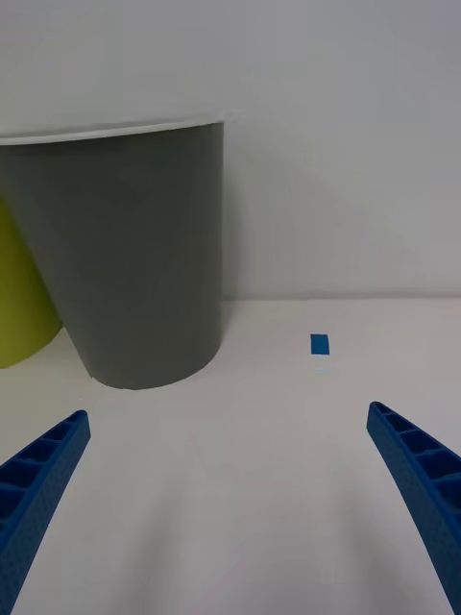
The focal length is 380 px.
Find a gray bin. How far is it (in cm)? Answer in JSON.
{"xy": [133, 259], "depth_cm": 29.4}
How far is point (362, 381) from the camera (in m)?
0.35
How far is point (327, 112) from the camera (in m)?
0.39
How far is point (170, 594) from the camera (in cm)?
21.1
